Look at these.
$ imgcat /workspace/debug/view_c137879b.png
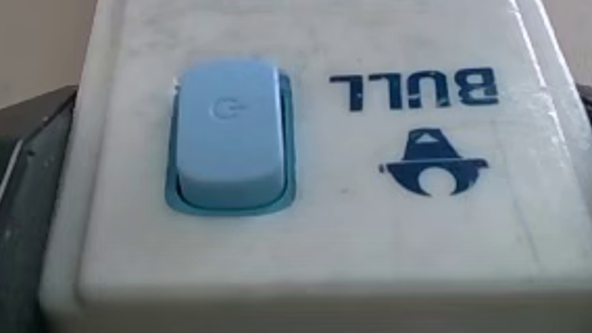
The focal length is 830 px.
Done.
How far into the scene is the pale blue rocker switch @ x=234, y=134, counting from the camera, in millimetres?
Roughly 83 mm from the viewpoint.
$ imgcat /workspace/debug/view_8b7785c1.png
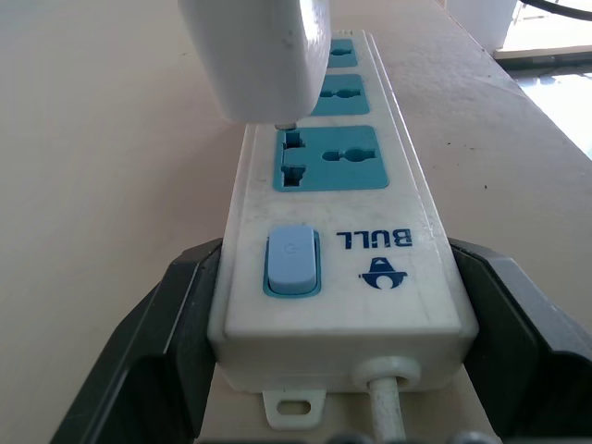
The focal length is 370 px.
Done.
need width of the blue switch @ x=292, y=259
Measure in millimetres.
Just about 11 mm.
